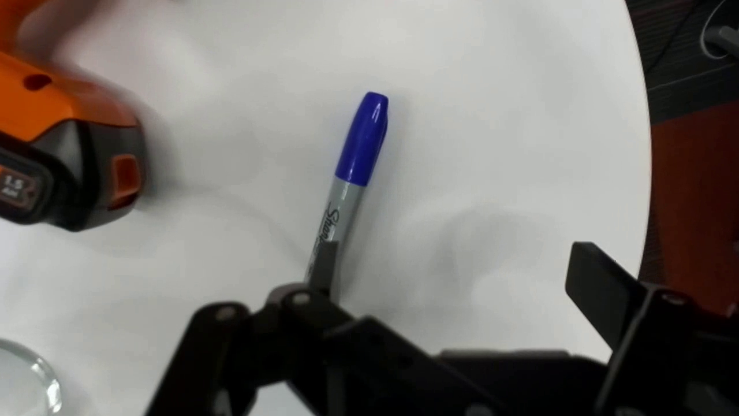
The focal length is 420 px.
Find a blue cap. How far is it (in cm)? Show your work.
Pixel: (365, 137)
Endpoints: (349, 182), (381, 94)
Apparent size = √((381 - 349)² + (182 - 94)²) = 94 px
Real size ≈ 4.9 cm
Distance from the camera = focal length × real size / apparent size = 420 × 4.9 / 94 = 21.9 cm
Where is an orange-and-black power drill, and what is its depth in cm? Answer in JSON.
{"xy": [73, 151], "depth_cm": 16.7}
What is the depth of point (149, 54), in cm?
22.0
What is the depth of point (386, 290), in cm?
26.4
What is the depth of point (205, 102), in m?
0.23
